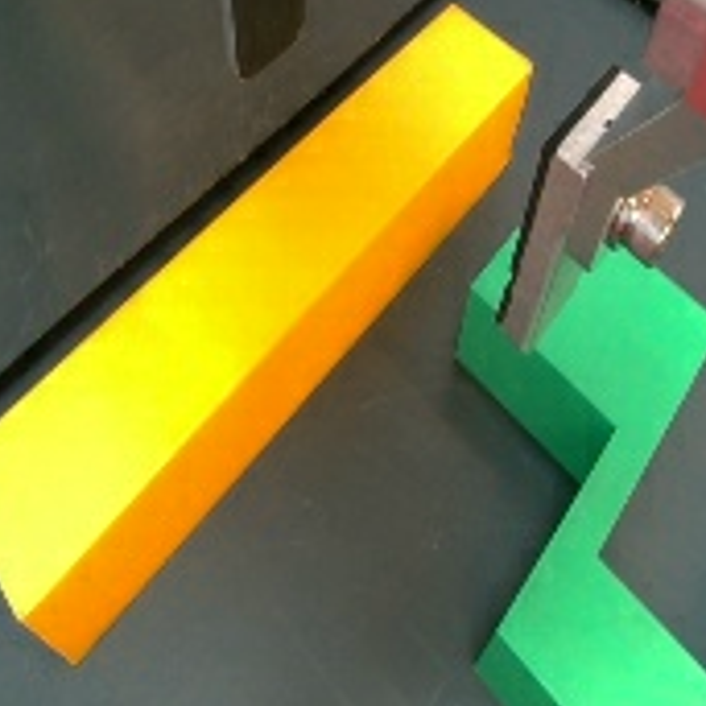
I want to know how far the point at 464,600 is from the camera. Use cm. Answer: 18.6 cm.
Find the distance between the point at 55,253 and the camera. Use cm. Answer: 20.3 cm.
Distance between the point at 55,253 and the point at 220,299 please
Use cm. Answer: 6.4 cm.
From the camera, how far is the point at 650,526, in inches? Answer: 7.8 in.
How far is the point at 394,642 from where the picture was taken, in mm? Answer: 181 mm.
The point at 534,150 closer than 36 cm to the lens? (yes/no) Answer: Yes.
